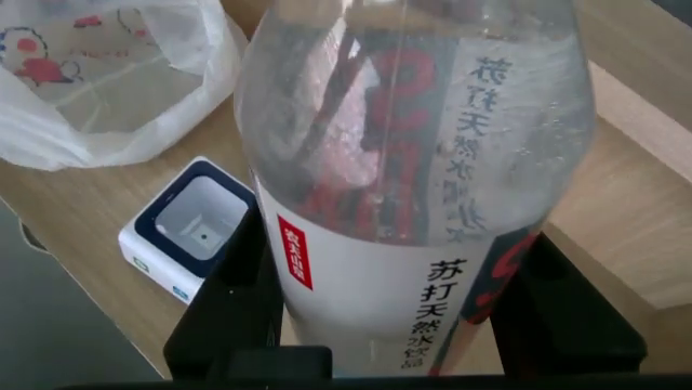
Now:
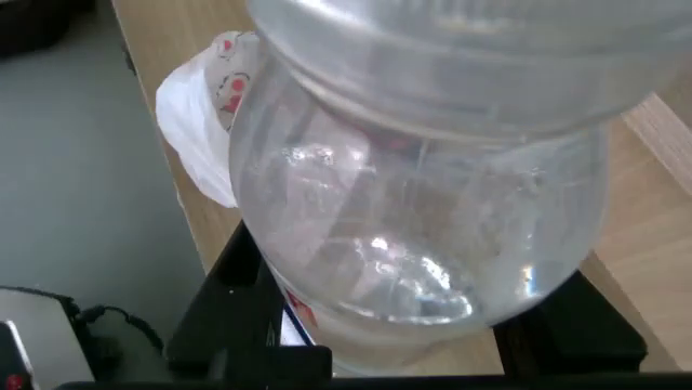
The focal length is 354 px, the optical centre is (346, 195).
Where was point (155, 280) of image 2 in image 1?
[22, 331]
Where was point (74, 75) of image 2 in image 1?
out of view
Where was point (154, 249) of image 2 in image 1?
[10, 298]
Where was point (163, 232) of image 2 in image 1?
[18, 275]
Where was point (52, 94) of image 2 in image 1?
out of view
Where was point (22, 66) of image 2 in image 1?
out of view
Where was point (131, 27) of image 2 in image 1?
out of view
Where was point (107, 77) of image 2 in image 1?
out of view
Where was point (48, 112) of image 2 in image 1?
out of view
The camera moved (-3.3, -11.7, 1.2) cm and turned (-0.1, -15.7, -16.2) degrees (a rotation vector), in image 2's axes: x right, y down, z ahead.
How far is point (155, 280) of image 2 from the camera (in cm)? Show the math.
Match in image 1: (22, 331)
Lens distortion: small
Corrected for the turn = (22, 331) rotated by (0.1, 15.7, 16.2) degrees = (148, 239)
Parallax in y = 239 - 280 = -41 px
Pixels from centre = 239 - 195 = 44 px
Depth = (focal length * move down - pixels from centre * move ahead) / parallax = (354 * (-11.7) - 44 * 1.2) / (-41) = (-4141.8 - 52.8) / (-41) = -4194.6 / (-41) = 102.3 cm
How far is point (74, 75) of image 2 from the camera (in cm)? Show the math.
Match in image 1: out of view, so can't triangulate
Depth: about 124.8 cm
